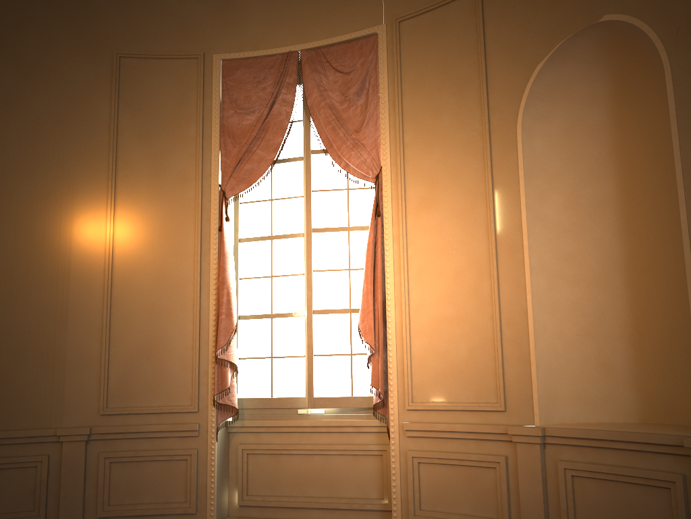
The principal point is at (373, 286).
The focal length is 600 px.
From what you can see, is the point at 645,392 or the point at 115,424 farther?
the point at 115,424

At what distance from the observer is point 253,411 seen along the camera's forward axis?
458cm

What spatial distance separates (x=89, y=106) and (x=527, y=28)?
3.29 metres

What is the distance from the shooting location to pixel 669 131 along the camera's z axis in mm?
3376

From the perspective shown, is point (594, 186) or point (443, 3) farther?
point (443, 3)

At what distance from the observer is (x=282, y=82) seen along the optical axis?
4672 millimetres

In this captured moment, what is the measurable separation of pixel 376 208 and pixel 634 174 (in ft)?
5.59

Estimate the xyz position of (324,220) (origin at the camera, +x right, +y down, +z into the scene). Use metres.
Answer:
(-0.37, -0.51, 4.55)

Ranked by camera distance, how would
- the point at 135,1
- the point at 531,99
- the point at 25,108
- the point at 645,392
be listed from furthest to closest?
1. the point at 135,1
2. the point at 25,108
3. the point at 531,99
4. the point at 645,392

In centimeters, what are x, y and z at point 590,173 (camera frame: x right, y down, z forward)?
(137, -71, 376)

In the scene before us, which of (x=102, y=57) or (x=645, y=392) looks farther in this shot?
(x=102, y=57)

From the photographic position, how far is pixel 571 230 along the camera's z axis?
3730 millimetres

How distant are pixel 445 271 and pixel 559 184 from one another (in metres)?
0.90

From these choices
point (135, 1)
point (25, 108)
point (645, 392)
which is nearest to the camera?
point (645, 392)

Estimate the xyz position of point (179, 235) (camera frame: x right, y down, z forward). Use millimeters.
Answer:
(-1479, -395, 4579)

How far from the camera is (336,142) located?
4427 millimetres

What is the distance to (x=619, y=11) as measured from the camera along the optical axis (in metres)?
3.26

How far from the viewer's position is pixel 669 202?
338 centimetres

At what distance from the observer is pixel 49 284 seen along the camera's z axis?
4.38 metres

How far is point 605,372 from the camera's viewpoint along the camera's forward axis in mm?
3584

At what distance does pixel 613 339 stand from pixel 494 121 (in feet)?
5.07

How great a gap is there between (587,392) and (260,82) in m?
3.31

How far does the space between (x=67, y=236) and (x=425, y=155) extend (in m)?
2.71
